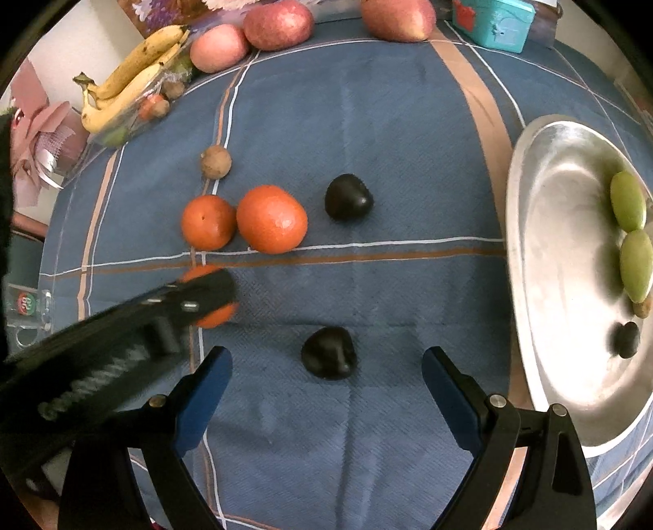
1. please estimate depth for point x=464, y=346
0.114 meters
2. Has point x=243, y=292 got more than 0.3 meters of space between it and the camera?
no
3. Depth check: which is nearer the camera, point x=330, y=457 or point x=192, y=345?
point x=330, y=457
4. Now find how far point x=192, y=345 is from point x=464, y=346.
0.168 meters
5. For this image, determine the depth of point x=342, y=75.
0.155 meters
